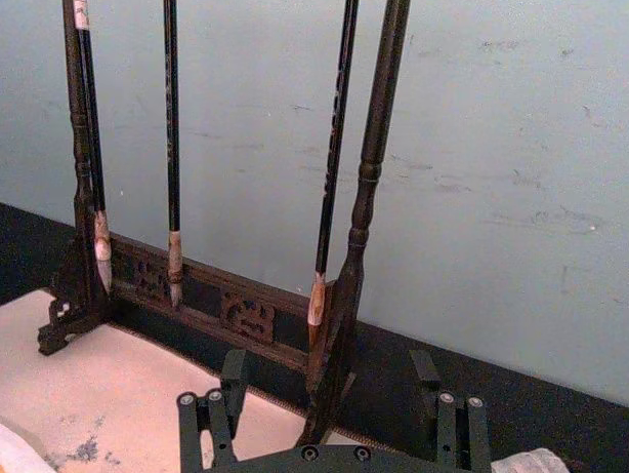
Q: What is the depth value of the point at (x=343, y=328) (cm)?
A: 26.5 cm
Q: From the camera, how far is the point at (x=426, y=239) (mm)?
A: 400 mm
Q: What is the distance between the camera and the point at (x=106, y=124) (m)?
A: 0.538 m
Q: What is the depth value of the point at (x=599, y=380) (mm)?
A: 373 mm
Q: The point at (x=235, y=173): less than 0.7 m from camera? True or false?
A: true
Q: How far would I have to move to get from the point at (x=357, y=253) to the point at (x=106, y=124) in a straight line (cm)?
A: 45.2 cm
